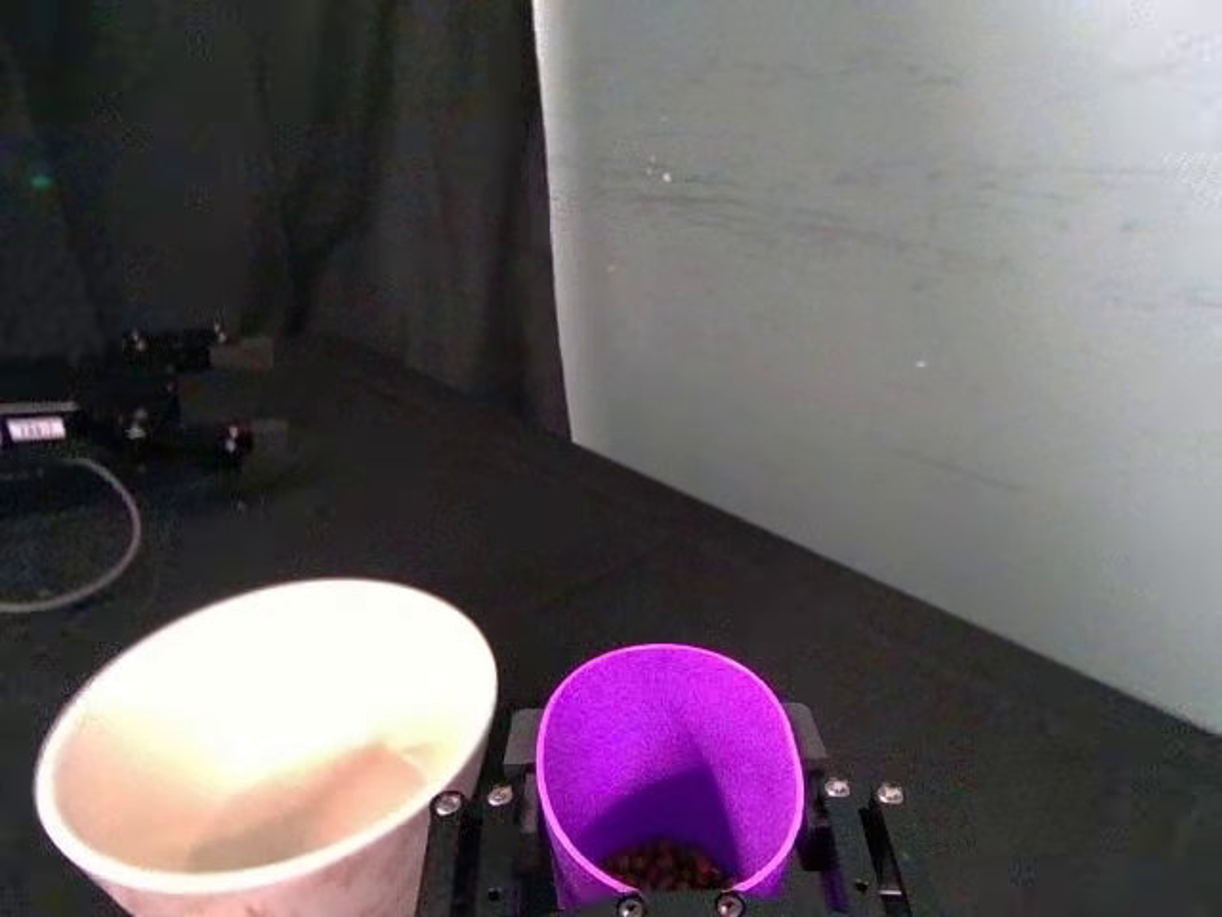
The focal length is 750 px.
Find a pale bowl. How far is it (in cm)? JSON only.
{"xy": [270, 755], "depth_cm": 29.2}
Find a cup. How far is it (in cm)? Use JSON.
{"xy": [650, 734], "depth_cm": 16.6}
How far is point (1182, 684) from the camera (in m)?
0.605
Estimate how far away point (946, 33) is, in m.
0.586
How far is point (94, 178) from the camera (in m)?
0.702
